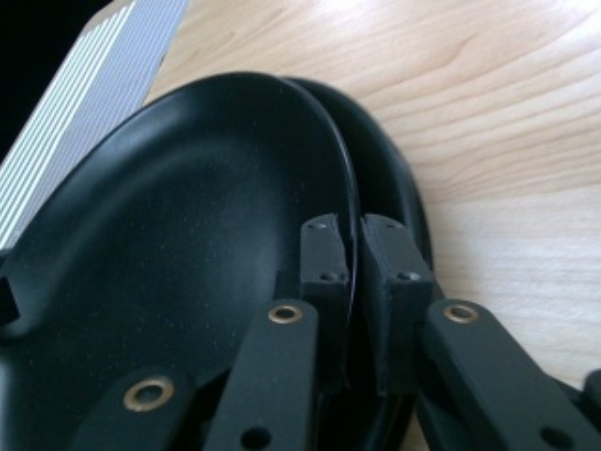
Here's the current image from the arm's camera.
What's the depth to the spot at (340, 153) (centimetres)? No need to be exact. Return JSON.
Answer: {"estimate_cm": 12}
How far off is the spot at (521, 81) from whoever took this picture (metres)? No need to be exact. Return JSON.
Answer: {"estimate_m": 0.15}
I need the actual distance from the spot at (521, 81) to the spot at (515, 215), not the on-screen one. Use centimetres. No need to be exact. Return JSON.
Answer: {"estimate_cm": 6}
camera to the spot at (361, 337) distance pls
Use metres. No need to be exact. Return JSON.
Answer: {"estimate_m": 0.09}
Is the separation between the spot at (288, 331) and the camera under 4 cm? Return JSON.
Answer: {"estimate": false}
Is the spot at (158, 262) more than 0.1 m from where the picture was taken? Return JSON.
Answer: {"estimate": true}
